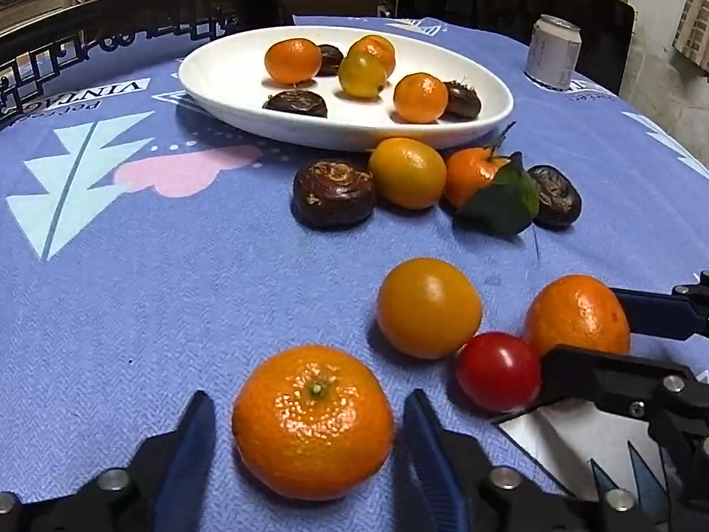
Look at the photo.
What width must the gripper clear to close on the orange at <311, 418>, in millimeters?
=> 42
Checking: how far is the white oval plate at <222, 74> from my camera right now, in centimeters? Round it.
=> 29
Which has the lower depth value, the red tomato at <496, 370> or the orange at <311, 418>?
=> orange
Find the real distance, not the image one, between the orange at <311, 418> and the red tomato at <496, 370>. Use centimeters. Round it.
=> 6
